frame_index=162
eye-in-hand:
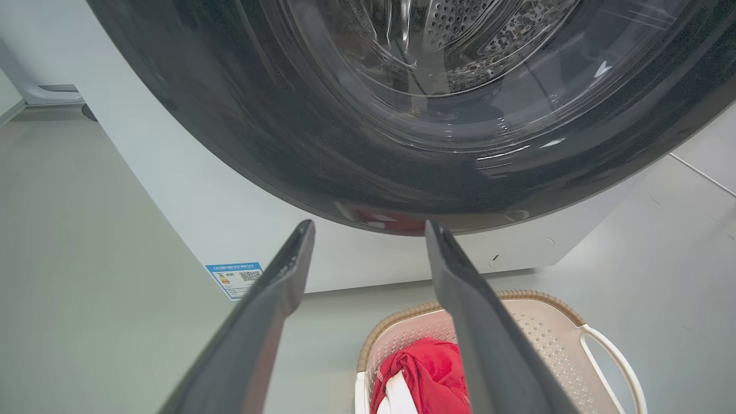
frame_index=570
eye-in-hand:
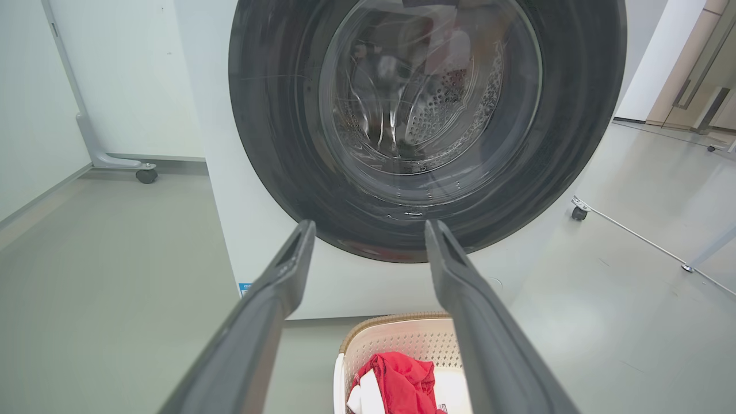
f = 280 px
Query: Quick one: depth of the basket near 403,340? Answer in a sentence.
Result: That's 52.6 centimeters.
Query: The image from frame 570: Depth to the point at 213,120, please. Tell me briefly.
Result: Approximately 36.0 centimeters.
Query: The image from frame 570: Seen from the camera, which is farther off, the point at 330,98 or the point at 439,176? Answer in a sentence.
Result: The more distant is the point at 439,176.
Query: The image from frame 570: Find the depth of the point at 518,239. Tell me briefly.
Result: Close to 53.8 centimeters.
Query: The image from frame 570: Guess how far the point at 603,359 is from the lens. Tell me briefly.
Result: Around 63.4 centimeters.
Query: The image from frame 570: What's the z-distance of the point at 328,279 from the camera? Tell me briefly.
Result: About 55.7 centimeters from the camera.
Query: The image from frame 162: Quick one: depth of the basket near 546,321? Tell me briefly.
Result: Maybe 37.9 centimeters.
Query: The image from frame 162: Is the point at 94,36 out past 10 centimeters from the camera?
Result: Yes
